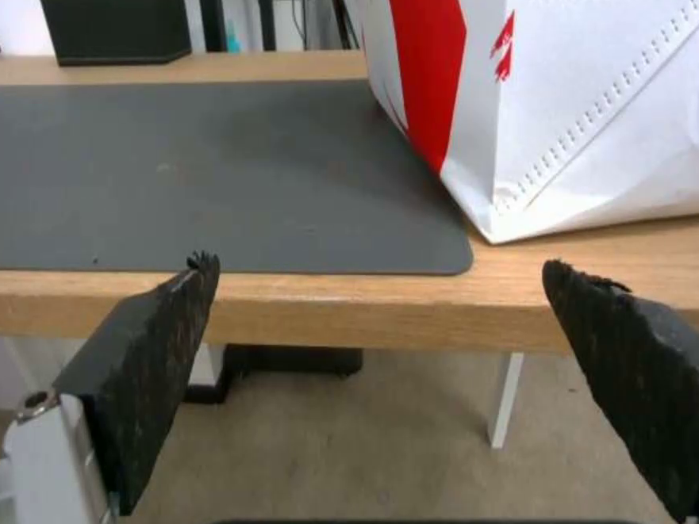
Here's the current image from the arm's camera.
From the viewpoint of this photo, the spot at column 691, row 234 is 24.6 cm away.
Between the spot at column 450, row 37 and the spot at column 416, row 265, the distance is 9.7 cm.
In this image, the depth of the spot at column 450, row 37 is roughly 21.1 cm.
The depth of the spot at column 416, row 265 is 22.8 cm.
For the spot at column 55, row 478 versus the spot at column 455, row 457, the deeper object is the spot at column 455, row 457.
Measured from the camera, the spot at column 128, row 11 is 65.8 cm away.
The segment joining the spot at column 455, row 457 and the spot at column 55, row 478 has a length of 108.5 cm.
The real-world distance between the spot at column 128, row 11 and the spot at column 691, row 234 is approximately 79.4 cm.
